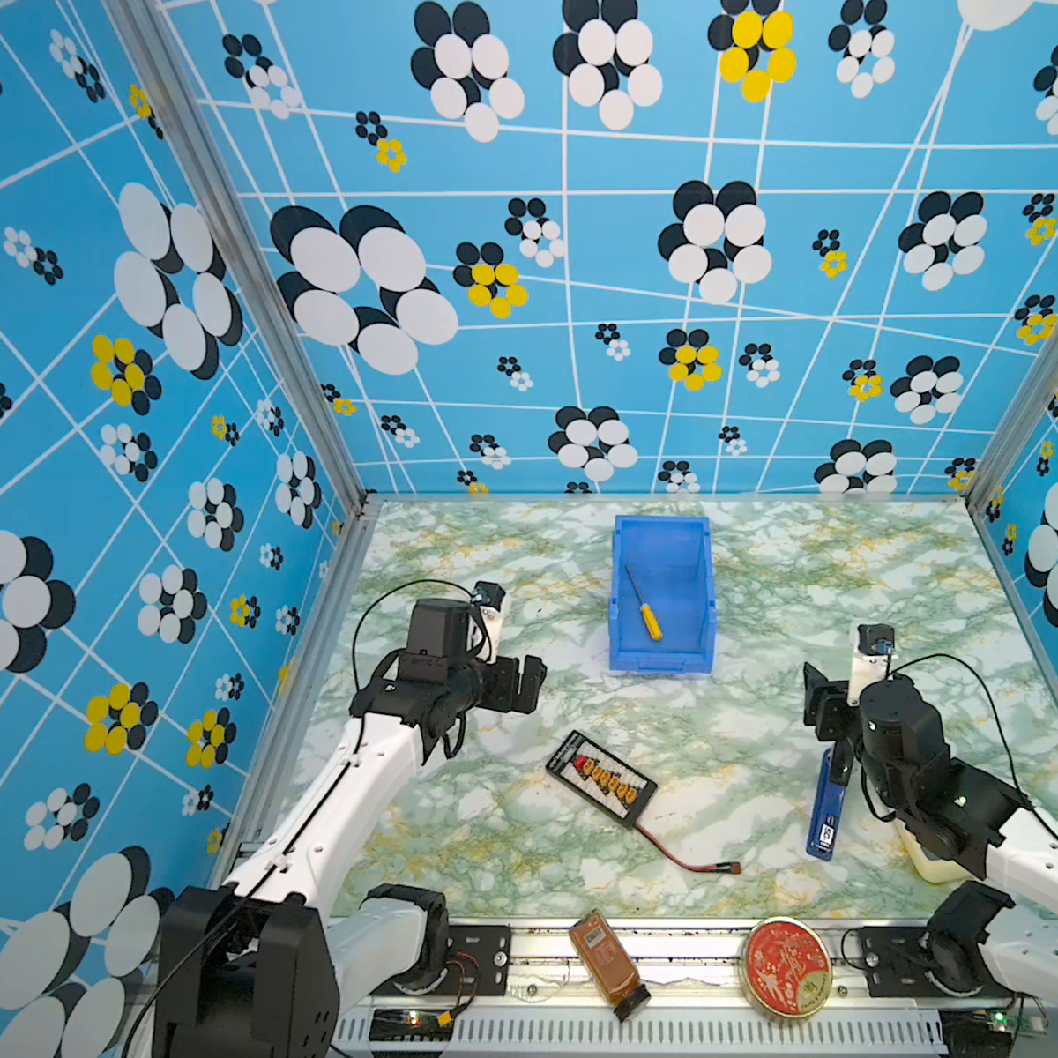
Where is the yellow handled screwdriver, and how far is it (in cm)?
(650, 620), 103.9 cm
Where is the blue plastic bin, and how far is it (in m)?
(665, 621), 1.069 m
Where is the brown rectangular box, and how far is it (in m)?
(601, 952), 0.718 m
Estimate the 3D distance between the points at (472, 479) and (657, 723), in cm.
60.1
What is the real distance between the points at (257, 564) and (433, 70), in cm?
69.7
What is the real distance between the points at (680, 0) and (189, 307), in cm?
68.2
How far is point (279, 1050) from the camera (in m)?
0.396
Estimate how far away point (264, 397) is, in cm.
98.4
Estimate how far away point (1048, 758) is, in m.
0.905
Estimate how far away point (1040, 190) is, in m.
0.850
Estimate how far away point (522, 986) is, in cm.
73.9
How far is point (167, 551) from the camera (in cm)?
77.8
